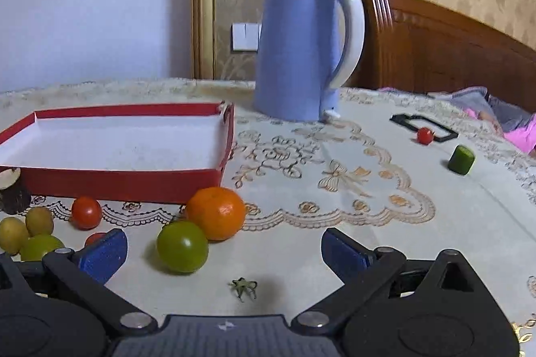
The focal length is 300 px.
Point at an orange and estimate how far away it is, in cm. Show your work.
Location: (216, 209)
Edges: (197, 191), (237, 231)
Size in the image = √((237 - 197)² + (231 - 191)²) = 57 px
Actual size ≈ 4.2 cm
Depth = focal length × actual size / size in the image = 300 × 4.2 / 57 = 22.1 cm
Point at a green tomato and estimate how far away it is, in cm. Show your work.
Location: (182, 244)
Edges: (156, 246), (208, 246)
Size in the image = 208 - 156 = 52 px
Actual size ≈ 3.3 cm
Depth = focal length × actual size / size in the image = 300 × 3.3 / 52 = 19.0 cm
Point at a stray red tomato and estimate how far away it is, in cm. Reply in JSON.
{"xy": [86, 209], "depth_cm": 22.1}
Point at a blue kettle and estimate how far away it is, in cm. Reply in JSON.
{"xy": [301, 71], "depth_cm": 43.3}
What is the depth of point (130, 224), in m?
0.236
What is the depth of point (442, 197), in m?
0.260
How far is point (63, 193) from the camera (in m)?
0.261
